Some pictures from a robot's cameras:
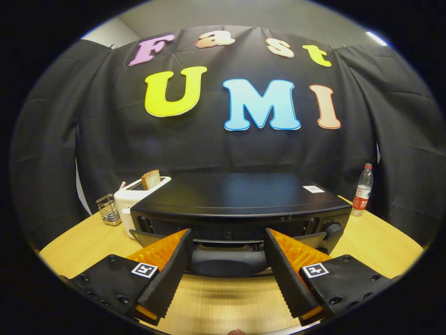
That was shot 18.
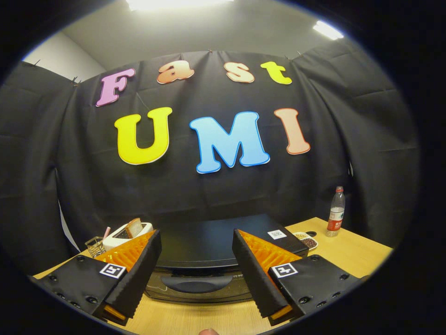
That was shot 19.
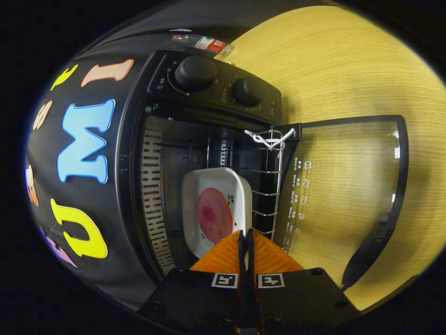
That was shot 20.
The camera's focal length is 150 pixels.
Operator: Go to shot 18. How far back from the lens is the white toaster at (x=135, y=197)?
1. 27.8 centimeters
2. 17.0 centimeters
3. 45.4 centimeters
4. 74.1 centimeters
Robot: 1. 27.8 centimeters
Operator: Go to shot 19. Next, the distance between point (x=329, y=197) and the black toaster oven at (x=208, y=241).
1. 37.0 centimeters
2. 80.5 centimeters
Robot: 2. 80.5 centimeters
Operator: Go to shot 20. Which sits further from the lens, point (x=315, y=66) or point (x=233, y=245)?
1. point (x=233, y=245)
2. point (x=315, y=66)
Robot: 2. point (x=315, y=66)
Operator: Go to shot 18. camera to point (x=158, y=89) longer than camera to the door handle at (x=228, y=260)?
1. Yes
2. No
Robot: 1. Yes
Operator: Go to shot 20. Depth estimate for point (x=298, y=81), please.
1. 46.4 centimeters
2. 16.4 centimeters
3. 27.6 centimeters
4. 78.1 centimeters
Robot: 2. 16.4 centimeters
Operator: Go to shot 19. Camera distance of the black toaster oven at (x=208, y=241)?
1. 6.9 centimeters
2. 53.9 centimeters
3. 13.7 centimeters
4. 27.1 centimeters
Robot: 4. 27.1 centimeters
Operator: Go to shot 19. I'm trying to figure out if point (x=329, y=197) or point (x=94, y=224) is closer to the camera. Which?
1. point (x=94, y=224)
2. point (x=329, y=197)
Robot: 1. point (x=94, y=224)
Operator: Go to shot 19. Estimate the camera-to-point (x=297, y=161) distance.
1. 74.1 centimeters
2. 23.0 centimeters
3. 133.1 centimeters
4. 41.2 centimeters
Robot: 1. 74.1 centimeters
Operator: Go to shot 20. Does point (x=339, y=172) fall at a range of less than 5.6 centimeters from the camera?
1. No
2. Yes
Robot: 1. No
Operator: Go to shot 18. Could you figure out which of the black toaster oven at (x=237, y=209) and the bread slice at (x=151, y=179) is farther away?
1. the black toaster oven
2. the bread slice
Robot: 2. the bread slice
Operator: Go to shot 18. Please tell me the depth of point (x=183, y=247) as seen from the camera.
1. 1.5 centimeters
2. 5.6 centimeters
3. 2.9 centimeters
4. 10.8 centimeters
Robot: 4. 10.8 centimeters
